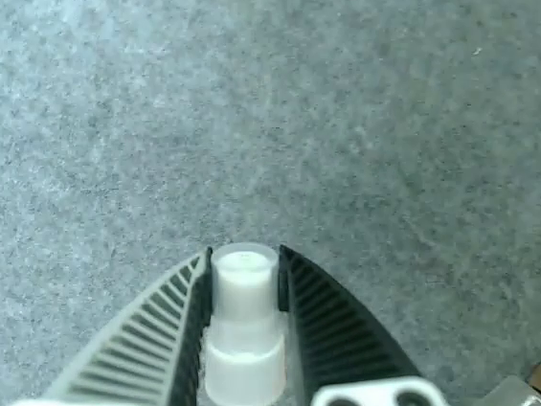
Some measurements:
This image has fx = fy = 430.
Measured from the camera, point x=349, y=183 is 234 millimeters away.
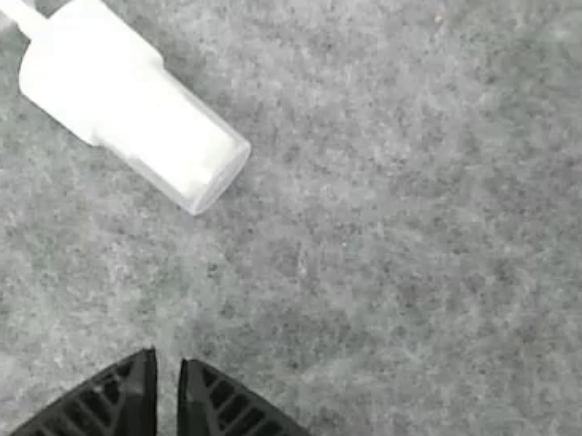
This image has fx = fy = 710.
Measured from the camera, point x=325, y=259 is 149 millimeters away.
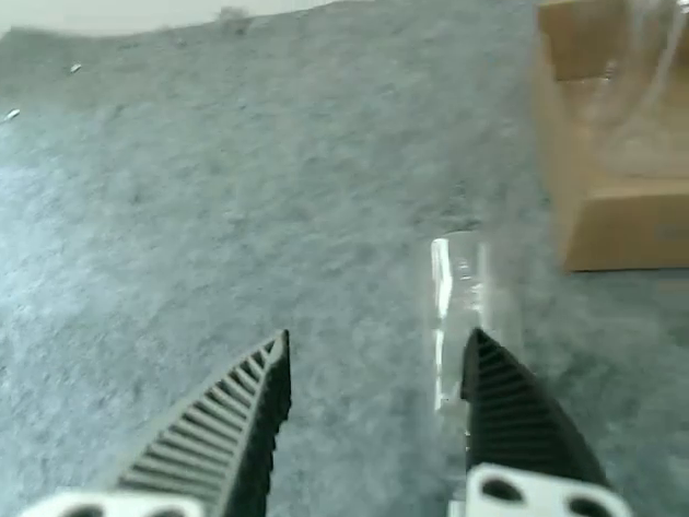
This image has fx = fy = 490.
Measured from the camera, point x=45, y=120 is 354 millimeters away.
